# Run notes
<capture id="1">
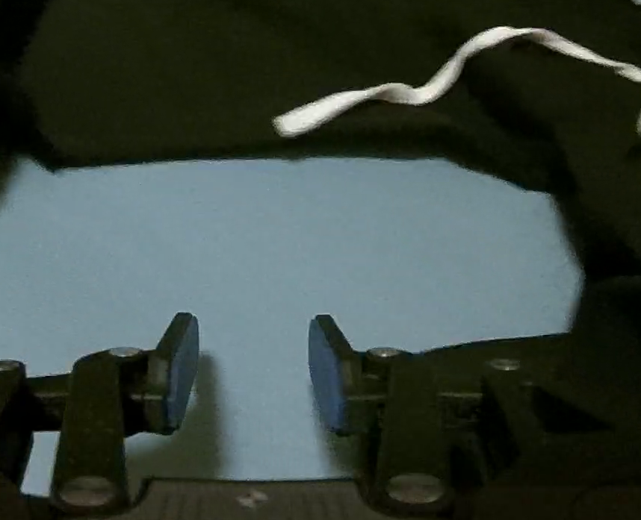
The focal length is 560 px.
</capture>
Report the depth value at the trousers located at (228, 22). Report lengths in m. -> 0.26 metres
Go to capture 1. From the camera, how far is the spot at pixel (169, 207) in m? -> 0.21 metres
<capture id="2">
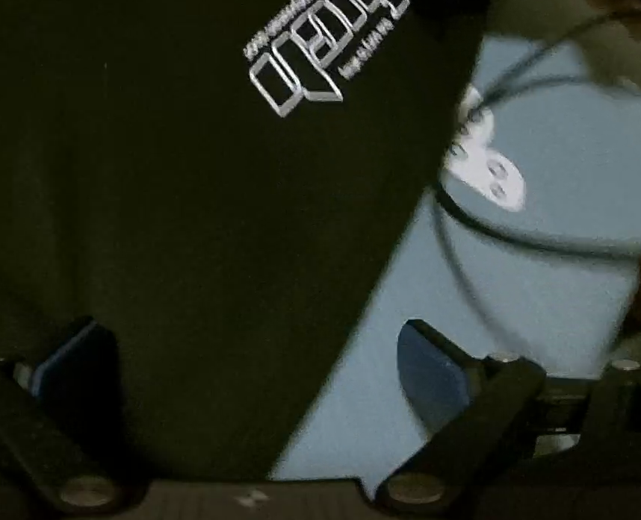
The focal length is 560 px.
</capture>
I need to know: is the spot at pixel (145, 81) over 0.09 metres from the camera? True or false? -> true
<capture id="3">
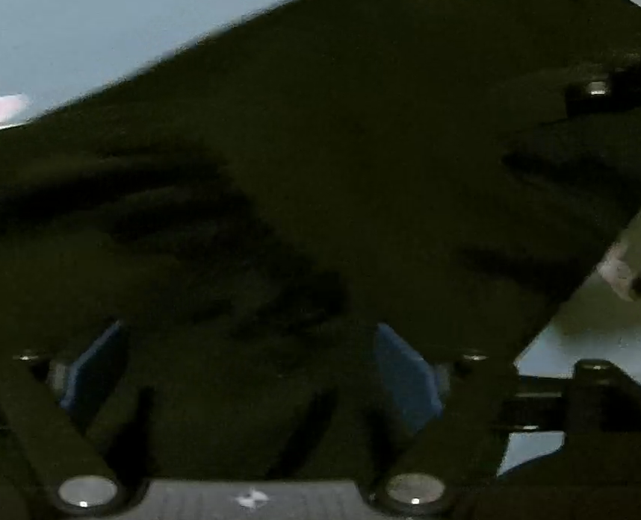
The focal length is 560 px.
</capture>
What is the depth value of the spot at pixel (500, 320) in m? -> 0.27 metres
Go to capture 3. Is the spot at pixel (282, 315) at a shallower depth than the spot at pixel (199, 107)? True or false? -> true
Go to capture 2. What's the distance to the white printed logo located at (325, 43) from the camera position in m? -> 0.23 metres
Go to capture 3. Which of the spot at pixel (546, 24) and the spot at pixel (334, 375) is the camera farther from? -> the spot at pixel (546, 24)
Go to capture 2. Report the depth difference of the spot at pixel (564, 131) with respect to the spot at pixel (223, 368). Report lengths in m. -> 0.09 metres
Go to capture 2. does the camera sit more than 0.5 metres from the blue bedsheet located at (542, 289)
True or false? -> false
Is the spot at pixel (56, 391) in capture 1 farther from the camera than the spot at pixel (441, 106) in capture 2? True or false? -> false
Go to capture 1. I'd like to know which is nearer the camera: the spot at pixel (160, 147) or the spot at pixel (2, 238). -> the spot at pixel (2, 238)
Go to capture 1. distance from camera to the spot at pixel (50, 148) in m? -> 0.20 metres
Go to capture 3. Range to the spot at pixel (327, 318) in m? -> 0.23 metres
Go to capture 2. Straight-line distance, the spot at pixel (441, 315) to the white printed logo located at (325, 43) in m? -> 0.13 metres
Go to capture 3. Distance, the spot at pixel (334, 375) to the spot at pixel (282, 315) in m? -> 0.03 metres
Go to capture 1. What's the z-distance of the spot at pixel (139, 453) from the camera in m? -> 0.16 metres
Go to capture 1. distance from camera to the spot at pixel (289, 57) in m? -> 0.25 metres
